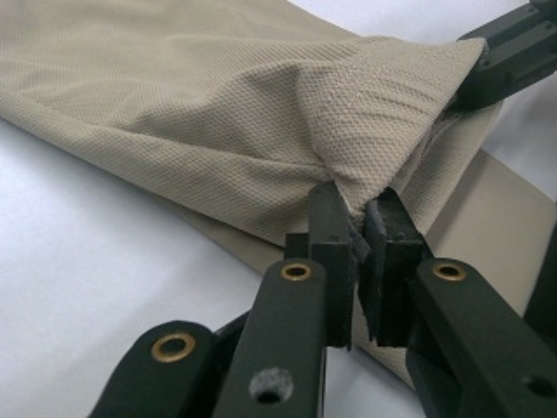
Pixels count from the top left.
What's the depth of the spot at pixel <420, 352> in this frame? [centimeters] 7.3
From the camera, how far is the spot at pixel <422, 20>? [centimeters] 25.9
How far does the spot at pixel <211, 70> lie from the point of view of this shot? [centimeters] 17.7
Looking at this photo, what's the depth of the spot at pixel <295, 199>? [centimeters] 12.2
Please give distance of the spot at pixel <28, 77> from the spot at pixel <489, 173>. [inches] 8.5
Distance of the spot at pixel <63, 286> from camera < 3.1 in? No.
